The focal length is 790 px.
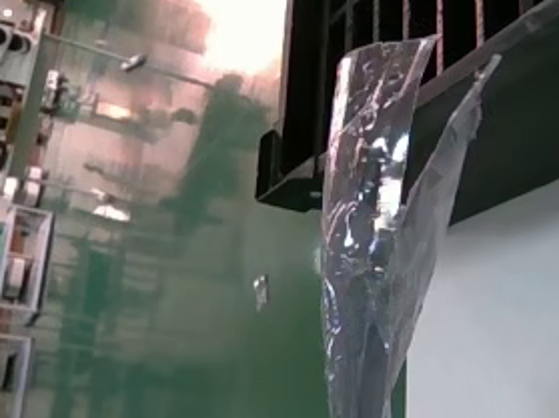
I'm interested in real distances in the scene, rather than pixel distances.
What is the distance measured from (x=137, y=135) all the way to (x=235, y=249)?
6.511ft

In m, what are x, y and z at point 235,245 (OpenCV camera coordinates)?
(-0.178, 0.150, 3.243)

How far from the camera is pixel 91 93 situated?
635.3 cm

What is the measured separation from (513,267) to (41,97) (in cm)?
449.9

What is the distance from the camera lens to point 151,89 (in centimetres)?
482.5

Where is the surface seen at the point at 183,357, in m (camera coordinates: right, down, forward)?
(-0.424, 0.660, 3.495)

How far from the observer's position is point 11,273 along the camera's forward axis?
6413mm

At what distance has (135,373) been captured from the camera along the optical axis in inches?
159.99

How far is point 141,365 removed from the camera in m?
3.986

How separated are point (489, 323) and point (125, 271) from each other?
4171 millimetres

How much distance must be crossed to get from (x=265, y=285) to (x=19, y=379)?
4010mm

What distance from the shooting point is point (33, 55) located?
14.977ft

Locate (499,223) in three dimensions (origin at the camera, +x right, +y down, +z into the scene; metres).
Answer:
(0.173, 0.011, 0.611)

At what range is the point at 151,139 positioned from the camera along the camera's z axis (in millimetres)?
4679

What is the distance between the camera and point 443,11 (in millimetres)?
514

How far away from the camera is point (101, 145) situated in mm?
5761

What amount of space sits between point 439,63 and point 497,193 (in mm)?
136
